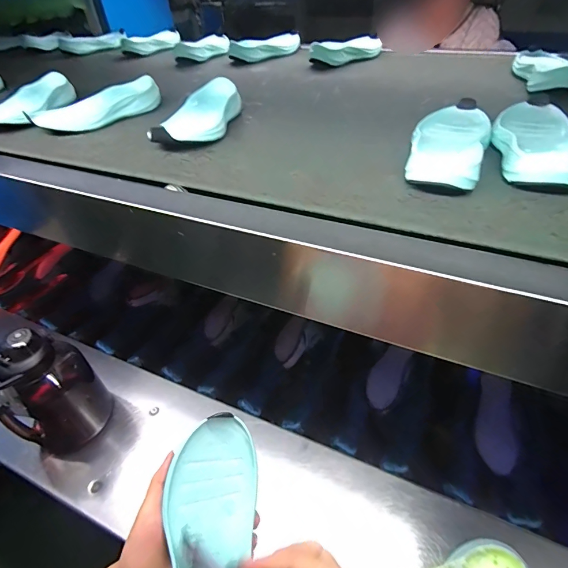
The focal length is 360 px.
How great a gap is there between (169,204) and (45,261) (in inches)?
36.65

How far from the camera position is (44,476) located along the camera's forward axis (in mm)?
587

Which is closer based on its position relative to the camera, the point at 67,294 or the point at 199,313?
the point at 199,313

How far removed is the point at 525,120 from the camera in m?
0.446

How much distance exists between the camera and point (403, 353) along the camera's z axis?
28.03 inches

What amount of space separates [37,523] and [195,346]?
116.4cm

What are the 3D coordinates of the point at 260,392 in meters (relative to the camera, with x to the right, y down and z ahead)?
(-0.050, 0.231, 0.764)

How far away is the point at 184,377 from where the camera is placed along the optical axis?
79.0cm

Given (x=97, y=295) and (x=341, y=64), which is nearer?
(x=341, y=64)

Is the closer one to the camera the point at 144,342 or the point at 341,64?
the point at 341,64

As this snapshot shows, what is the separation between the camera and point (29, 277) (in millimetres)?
1075

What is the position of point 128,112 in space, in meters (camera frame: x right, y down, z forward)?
(-0.254, -0.279, 0.586)

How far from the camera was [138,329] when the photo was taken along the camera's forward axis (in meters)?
0.887

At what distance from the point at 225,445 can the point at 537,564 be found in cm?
47.5

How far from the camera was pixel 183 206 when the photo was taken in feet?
1.174

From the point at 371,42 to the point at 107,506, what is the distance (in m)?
1.060

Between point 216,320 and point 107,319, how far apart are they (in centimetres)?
31.9

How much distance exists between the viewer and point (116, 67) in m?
0.900

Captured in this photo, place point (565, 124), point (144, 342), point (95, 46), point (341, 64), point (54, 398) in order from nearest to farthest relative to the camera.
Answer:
point (565, 124)
point (54, 398)
point (341, 64)
point (144, 342)
point (95, 46)

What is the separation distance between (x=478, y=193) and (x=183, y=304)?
2.279 feet

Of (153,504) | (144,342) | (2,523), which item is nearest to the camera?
(153,504)

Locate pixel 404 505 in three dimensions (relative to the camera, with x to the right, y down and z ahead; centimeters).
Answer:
(17.9, 32.7, 53.2)

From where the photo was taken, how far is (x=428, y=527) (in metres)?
0.511
